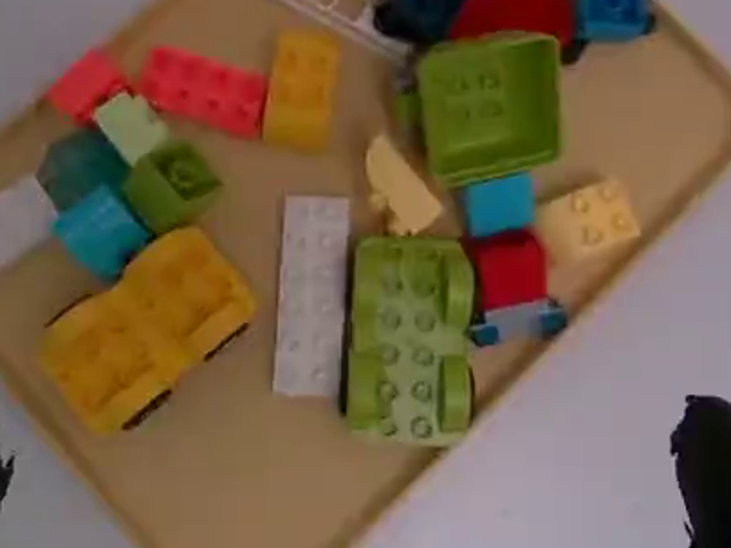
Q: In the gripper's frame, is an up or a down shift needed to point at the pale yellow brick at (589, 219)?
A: Down
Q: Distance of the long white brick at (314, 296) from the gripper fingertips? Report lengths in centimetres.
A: About 25.0 cm
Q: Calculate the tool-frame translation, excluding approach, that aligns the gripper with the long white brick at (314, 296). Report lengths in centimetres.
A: Left: 1.2 cm, then down: 12.7 cm
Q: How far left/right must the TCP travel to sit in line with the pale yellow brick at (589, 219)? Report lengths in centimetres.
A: Right: 12.3 cm
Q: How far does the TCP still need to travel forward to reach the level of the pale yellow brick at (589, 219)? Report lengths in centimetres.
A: About 23.5 cm
